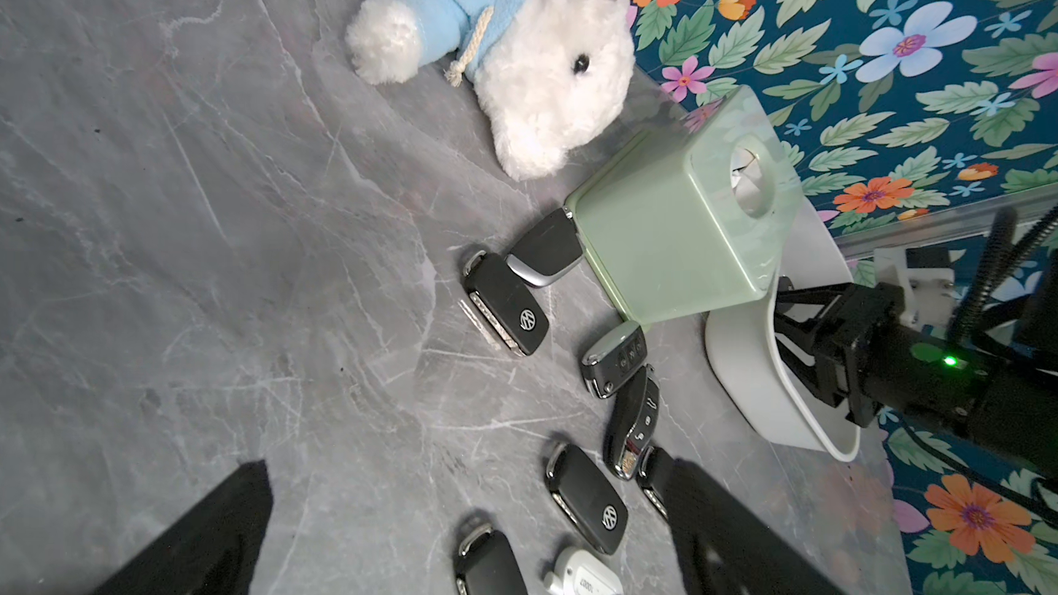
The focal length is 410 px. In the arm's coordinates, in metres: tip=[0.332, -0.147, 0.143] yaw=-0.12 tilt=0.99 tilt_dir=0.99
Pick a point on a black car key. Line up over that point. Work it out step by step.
Black car key: pixel (587, 498)
Going straight down, the gripper lands at: (324, 453)
Error right in the picture ~ 0.159 m
Error up in the picture ~ -0.028 m
Picture right, in the arm's axes = (cos(yaw), sin(yaw)) = (cos(-0.12), sin(-0.12)) = (0.993, -0.120)
Picture up, in the arm's axes = (-sin(yaw), cos(yaw)) = (0.120, 0.993)
Move = error right * picture right + error up * picture up = 0.159 * (0.993, -0.120) + (-0.028) * (0.120, 0.993) = (0.155, -0.047) m
Target = tip + move = (0.332, -0.147) + (0.155, -0.047) = (0.487, -0.194) m
Length of the move = sqrt(0.155**2 + (-0.047)**2) = 0.162 m
Lined up before the move (within 0.02 m)? 0.162 >= 0.02, so no
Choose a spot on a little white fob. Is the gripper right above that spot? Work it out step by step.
Little white fob: pixel (583, 585)
Going straight down, the gripper lands at: (324, 453)
Error right in the picture ~ 0.154 m
Error up in the picture ~ -0.070 m
Picture right, in the arm's axes = (cos(yaw), sin(yaw)) = (cos(-0.12), sin(-0.12)) = (0.993, -0.120)
Picture up, in the arm's axes = (-sin(yaw), cos(yaw)) = (0.120, 0.993)
Move = error right * picture right + error up * picture up = 0.154 * (0.993, -0.120) + (-0.070) * (0.120, 0.993) = (0.145, -0.088) m
Target = tip + move = (0.332, -0.147) + (0.145, -0.088) = (0.477, -0.235) m
Length of the move = sqrt(0.145**2 + (-0.088)**2) = 0.170 m
Lined up (within 0.02 m)? 0.170 >= 0.02, so no
